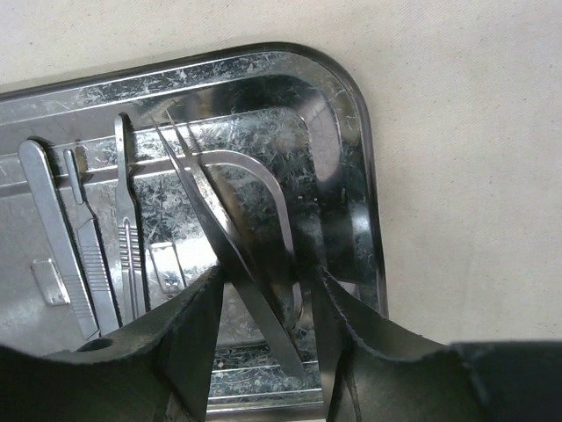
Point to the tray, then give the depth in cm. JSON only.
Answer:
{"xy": [356, 114], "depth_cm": 12.5}

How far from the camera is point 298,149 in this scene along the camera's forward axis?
5.23 inches

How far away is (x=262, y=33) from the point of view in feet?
0.40

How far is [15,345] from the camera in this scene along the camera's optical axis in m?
0.17

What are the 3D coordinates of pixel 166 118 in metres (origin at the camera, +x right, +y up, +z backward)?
(-0.047, 0.037, -0.133)

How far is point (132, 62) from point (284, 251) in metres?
0.10

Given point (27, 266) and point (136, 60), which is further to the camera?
point (27, 266)

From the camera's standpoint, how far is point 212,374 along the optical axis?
0.334 ft

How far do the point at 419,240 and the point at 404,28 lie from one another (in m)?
0.08

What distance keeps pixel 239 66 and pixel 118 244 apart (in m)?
0.09

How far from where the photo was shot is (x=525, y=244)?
0.14 metres

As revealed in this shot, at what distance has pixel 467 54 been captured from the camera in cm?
11.8

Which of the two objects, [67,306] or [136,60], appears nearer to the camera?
[136,60]

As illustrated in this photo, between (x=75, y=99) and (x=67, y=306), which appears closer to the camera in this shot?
(x=75, y=99)

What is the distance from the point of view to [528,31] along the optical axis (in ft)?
0.38

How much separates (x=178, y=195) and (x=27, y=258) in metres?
0.08

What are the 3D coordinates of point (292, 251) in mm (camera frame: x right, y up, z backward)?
(3, -16, -145)

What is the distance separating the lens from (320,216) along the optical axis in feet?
0.46
